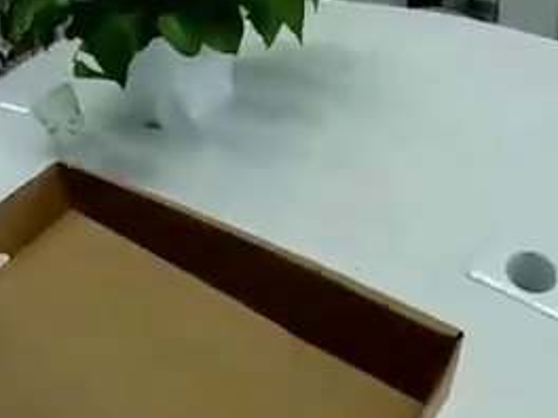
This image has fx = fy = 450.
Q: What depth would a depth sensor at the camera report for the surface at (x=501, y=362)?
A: Roughly 24.2 centimeters.
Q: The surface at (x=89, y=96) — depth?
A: Roughly 77.4 centimeters.
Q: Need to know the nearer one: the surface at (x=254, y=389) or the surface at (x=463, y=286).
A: The surface at (x=254, y=389).
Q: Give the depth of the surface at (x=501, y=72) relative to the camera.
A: Roughly 56.2 centimeters.
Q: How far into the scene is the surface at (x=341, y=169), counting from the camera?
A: Roughly 42.4 centimeters.
